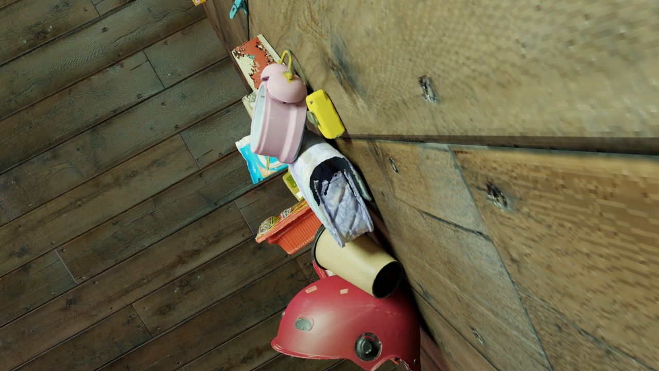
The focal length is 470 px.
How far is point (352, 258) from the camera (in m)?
0.67
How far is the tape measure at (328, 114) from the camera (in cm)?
56.4
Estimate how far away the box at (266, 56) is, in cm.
78.9
